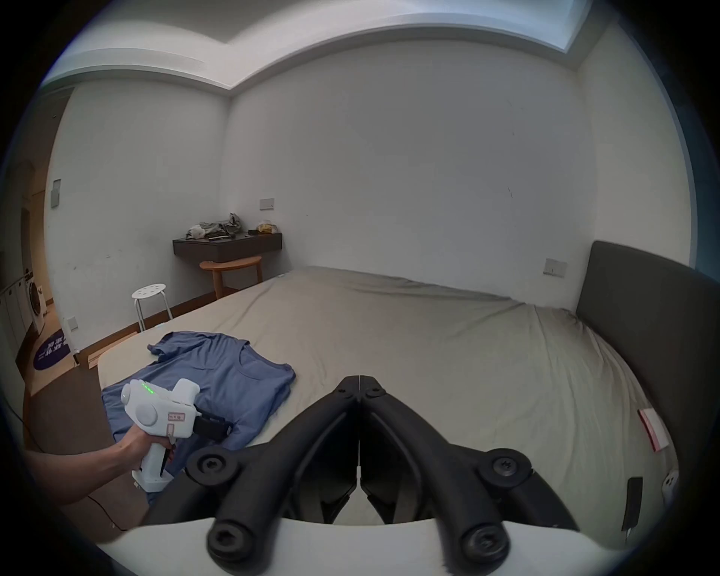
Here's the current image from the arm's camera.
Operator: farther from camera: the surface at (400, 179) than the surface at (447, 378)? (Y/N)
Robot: Y
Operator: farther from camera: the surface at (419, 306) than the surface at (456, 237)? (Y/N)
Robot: N
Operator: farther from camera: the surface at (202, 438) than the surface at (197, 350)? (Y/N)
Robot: N
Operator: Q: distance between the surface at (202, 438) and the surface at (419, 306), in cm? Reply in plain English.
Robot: The distance separating the surface at (202, 438) and the surface at (419, 306) is roughly 94.3 cm.
